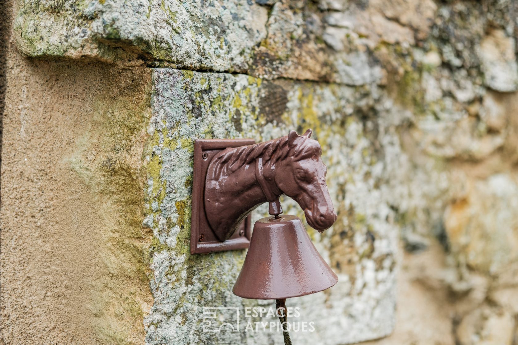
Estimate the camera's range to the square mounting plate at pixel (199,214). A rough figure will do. Roughly 34 in.
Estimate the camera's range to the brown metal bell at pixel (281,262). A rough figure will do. Roughly 31 in.
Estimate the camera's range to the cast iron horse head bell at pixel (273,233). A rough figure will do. Roughly 31 in.
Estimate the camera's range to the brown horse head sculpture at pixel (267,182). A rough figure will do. Roughly 31 in.
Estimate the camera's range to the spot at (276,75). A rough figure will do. Roughly 37 in.
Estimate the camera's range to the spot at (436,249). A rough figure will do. Roughly 47 in.
